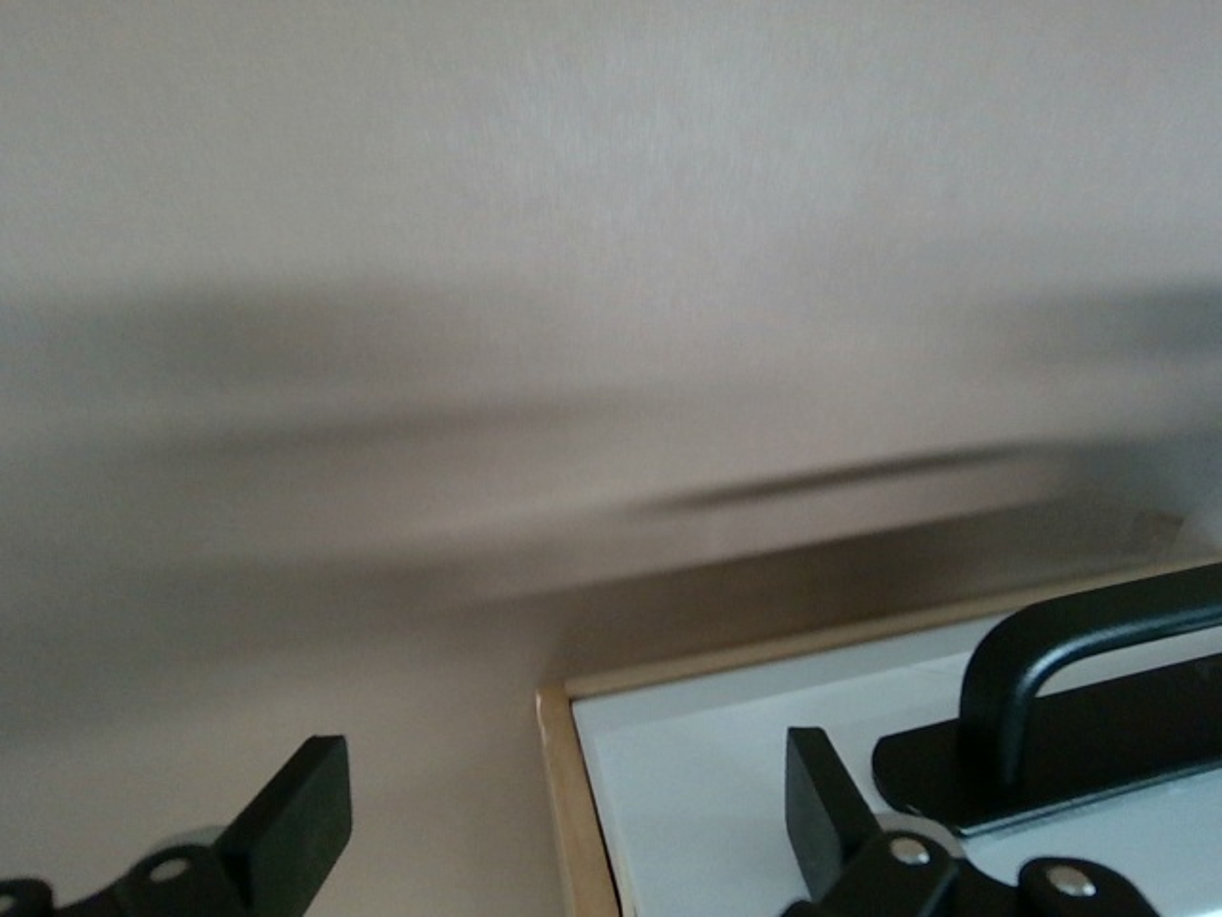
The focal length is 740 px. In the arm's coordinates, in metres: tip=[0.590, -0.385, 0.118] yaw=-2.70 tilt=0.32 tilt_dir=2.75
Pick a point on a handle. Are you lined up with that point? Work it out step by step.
Handle: at (1070, 660)
Going straight down, the gripper lands at: (517, 530)
Error right in the image: about 0.152 m
Error up in the image: about -0.015 m
Image right, in the arm's axes = (cos(yaw), sin(yaw)) = (cos(-2.70), sin(-2.70)) = (-0.904, -0.427)
Image up, in the arm's axes = (-sin(yaw), cos(yaw)) = (0.427, -0.904)
Move = error right * image right + error up * image up = 0.152 * (-0.904, -0.427) + (-0.015) * (0.427, -0.904) = (-0.144, -0.051) m
New position = tip + move = (0.590, -0.385) + (-0.144, -0.051) = (0.446, -0.436) m
Distance to move = sqrt((-0.144)^2 + (-0.051)^2) = 0.153 m
Lined up (within 0.02 m)? 0.153 >= 0.02, so no
